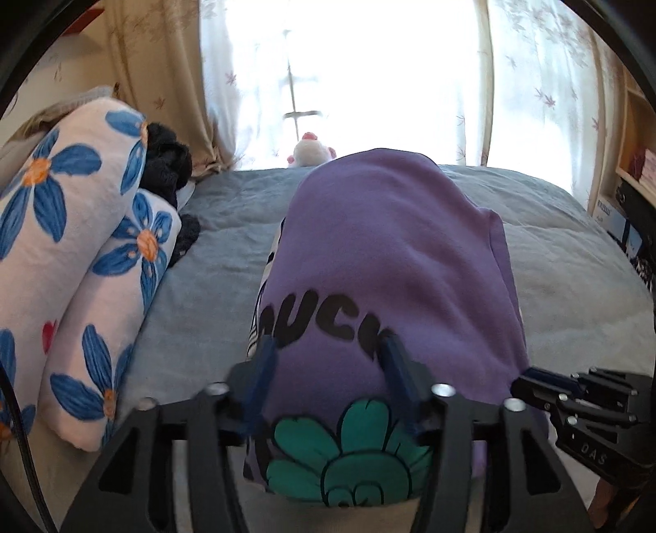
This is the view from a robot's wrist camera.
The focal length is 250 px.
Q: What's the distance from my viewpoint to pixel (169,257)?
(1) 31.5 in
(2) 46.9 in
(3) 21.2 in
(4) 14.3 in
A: 3
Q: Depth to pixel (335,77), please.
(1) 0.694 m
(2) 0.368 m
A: 1
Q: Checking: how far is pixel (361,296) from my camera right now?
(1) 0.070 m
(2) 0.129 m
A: 2
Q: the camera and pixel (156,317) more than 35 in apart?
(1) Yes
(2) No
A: 2
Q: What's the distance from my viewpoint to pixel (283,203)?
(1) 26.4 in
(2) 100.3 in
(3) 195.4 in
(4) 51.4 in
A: 1
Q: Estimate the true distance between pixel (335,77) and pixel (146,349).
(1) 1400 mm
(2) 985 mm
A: 2
